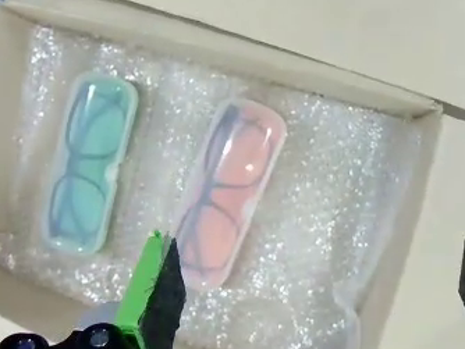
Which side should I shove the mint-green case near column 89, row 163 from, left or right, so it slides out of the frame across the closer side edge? Right
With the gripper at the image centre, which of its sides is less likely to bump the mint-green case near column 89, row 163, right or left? Right
